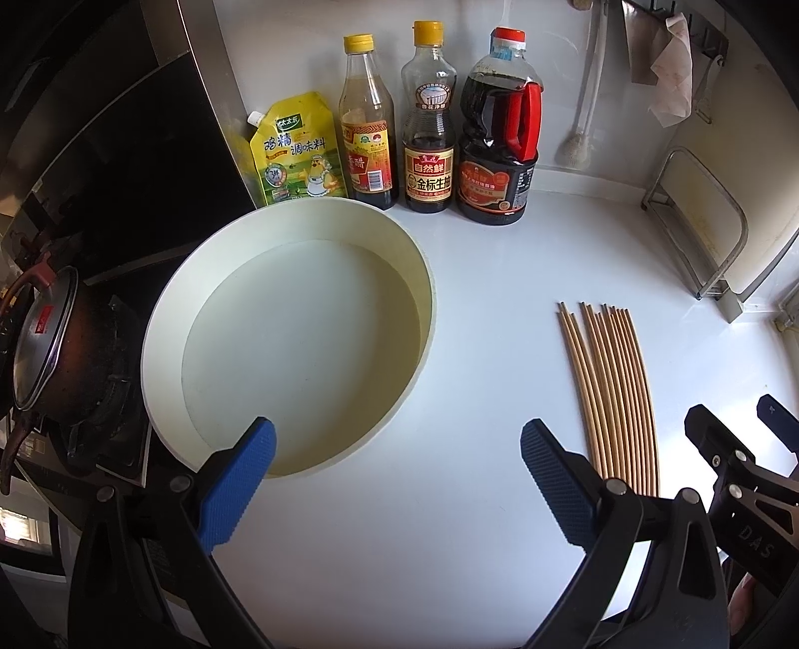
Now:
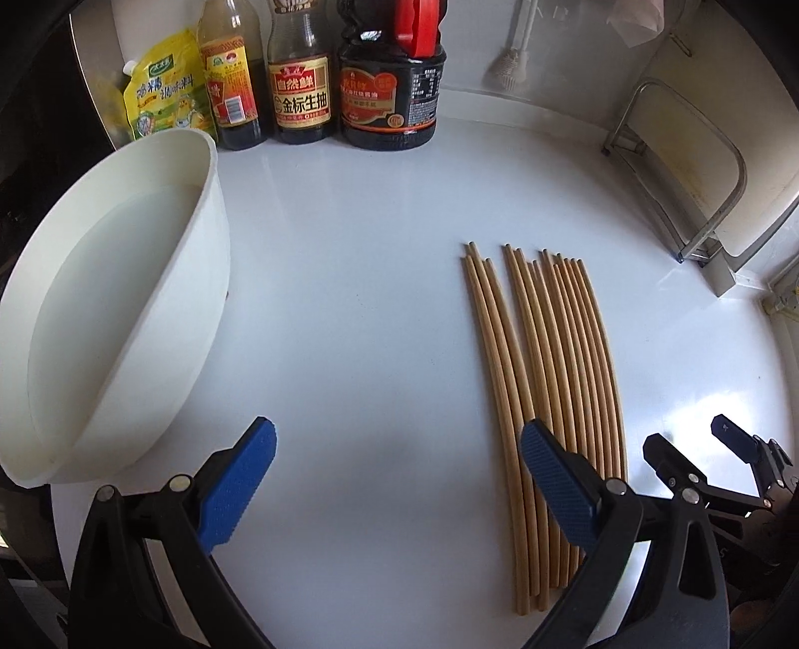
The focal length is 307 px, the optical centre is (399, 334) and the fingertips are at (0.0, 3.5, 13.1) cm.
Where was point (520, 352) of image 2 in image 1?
[596, 384]
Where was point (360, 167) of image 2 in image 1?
[472, 236]
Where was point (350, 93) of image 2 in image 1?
[472, 181]
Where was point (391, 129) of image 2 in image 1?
[500, 210]
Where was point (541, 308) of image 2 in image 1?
[605, 348]
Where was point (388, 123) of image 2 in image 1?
[499, 207]
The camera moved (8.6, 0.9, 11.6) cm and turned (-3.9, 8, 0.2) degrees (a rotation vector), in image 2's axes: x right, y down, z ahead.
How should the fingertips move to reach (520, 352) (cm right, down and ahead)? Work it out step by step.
Match in image 1: (596, 384)
Lens distortion: too large to triangulate
Depth: about 17.7 cm
Right of the camera: about 7.4 cm
Down from the camera: about 1.1 cm
Offset = (right, down, depth) - fingertips = (7.4, 1.1, 17.7) - (0.0, 3.5, 13.1) = (7.4, -2.4, 4.6) cm
Between the fingers? no
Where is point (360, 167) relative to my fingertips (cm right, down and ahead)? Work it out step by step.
Match in image 1: (472, 236)
Lens distortion: too large to triangulate
Depth: about 24.9 cm
Right of the camera: about -3.5 cm
Down from the camera: about -15.3 cm
Offset = (right, down, depth) - fingertips = (-3.5, -15.3, 24.9) - (0.0, 3.5, 13.1) = (-3.5, -18.8, 11.8) cm
Between the fingers? no
